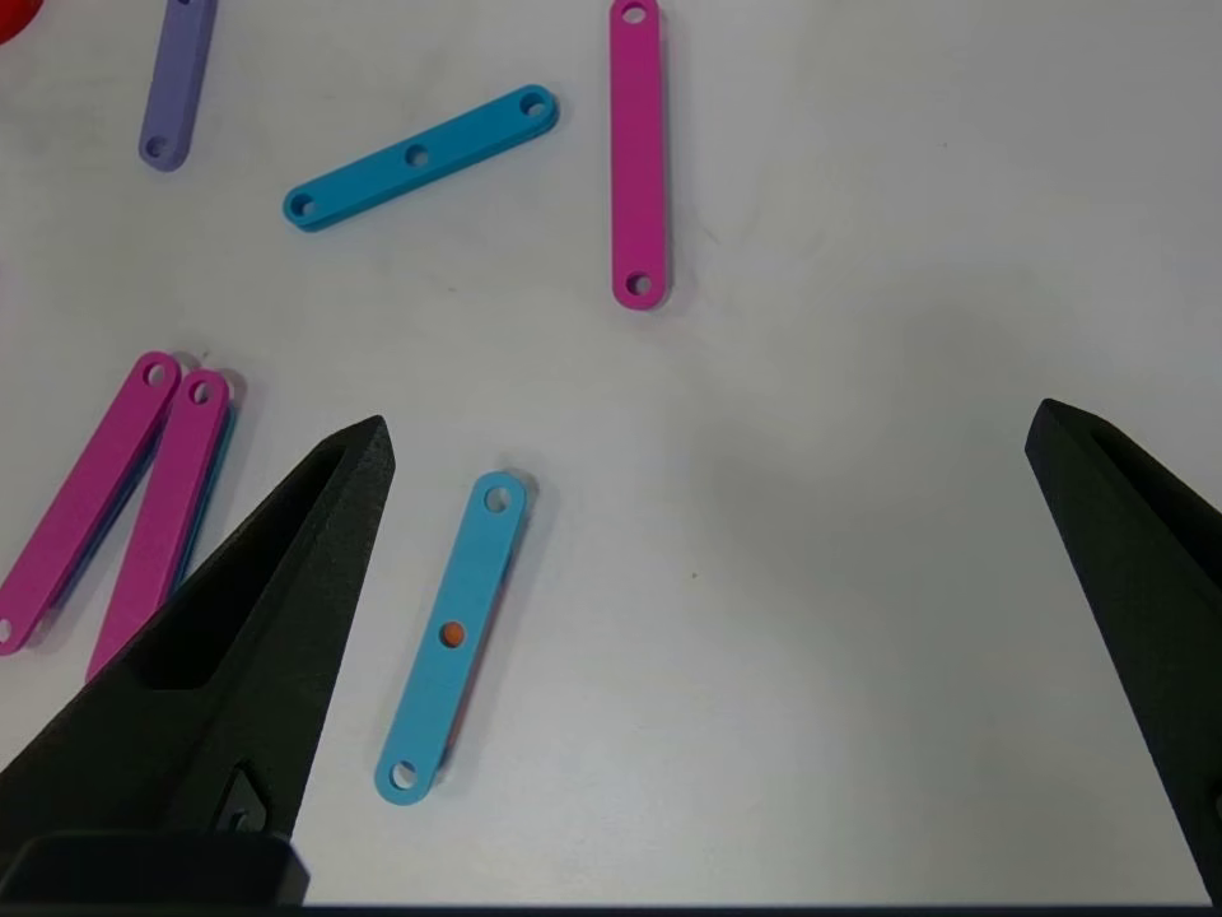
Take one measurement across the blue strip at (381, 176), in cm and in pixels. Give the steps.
Actual span: about 11.8 cm
Opposite edges: (287, 218), (555, 100)
Span in pixels = sqrt((555 - 287)^2 + (218 - 100)^2) = 293 px
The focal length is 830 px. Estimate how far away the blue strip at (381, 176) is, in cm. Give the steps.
Distance = focal length * actual span / span in pixels = 830 * 11.8 / 293 = 33.4 cm
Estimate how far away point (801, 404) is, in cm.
30.4
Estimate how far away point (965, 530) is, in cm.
29.0
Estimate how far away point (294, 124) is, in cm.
34.8
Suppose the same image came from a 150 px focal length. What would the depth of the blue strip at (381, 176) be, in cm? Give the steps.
Distance = focal length * actual span / span in pixels = 150 * 11.8 / 293 = 6.0 cm
